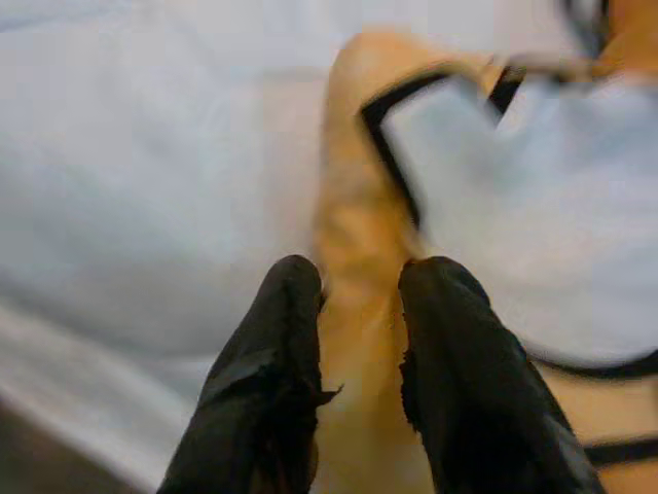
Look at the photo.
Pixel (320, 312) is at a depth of 0.102 metres.
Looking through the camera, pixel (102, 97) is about 0.123 metres away.
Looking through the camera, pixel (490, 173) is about 0.117 metres away.
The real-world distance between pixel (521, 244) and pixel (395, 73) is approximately 0.060 metres.
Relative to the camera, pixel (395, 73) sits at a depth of 0.105 metres.
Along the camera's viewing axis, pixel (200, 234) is 0.121 metres out.
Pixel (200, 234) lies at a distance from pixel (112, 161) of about 0.034 metres.
